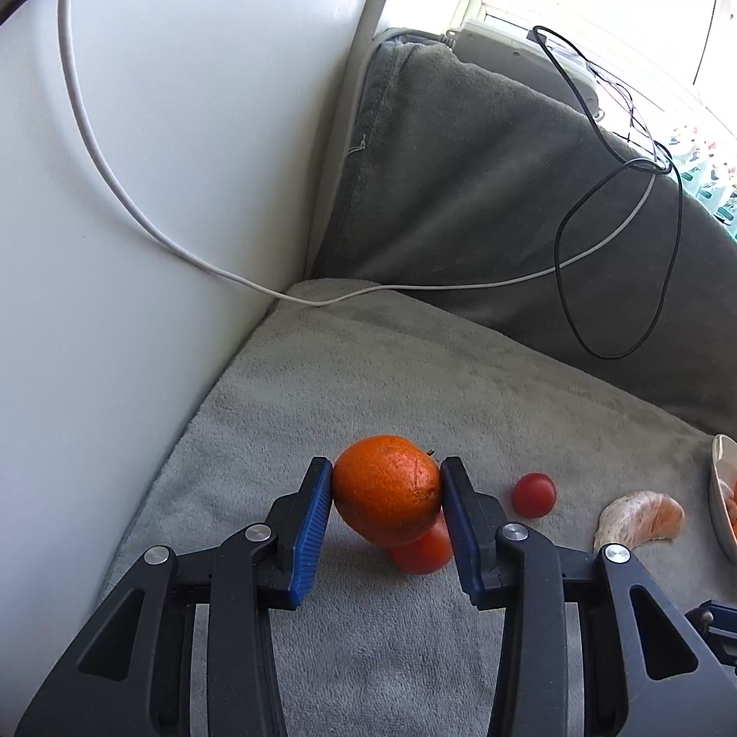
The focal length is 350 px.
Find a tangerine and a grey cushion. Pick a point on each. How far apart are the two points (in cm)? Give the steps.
Tangerine: at (385, 488), depth ≈ 10.6 cm
Grey cushion: at (393, 368), depth ≈ 22.0 cm
Gap in the image plane ≈ 4.1 cm
Depth gap = 22.0 − 10.6 = 11.4 cm
Total distance = √(gap in the image plane² + depth gap²) = √(4.1² + 11.4²) = 12.1 cm
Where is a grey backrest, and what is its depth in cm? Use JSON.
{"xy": [507, 198], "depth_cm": 21.7}
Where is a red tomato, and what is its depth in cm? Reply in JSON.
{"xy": [422, 546], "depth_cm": 12.3}
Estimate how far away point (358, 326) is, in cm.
23.7
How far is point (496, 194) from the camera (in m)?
0.216
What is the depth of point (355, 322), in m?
0.238
